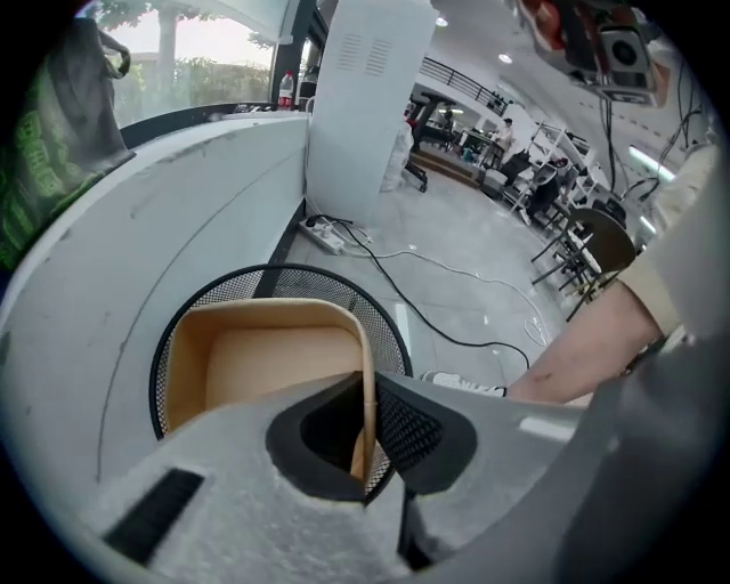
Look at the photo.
Operator: What depth does the camera see the surface at 457,215 at in millimeters? No need to be exact.
Robot: 1229
Operator: In this picture, how far from the camera is the surface at 459,178 in millimeters? No need to be exact.
Robot: 2430
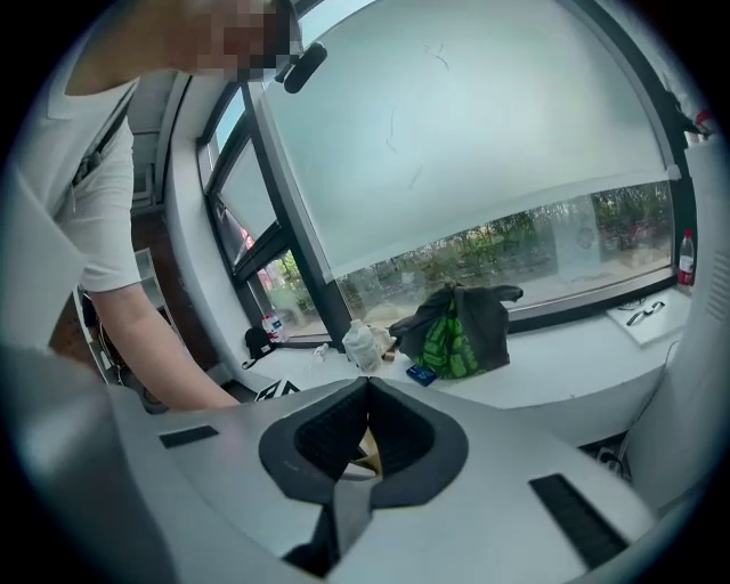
Operator: What depth does the camera see the surface at 241,319 at in millimeters? No need to be exact.
Robot: 1191
Operator: In this picture, how far from the camera is the surface at 403,333 in millimeters? No need to be exact.
Robot: 457
